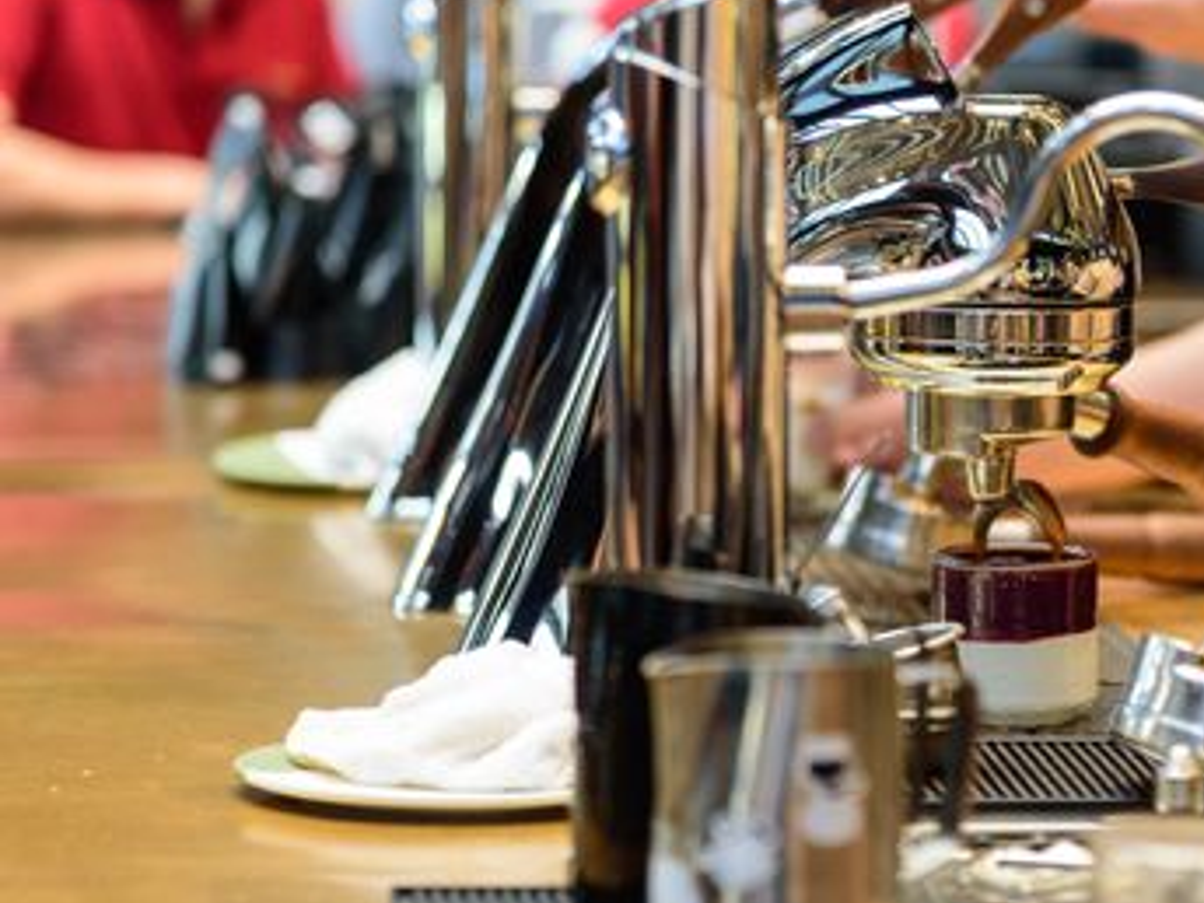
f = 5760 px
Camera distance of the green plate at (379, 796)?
2.11 m

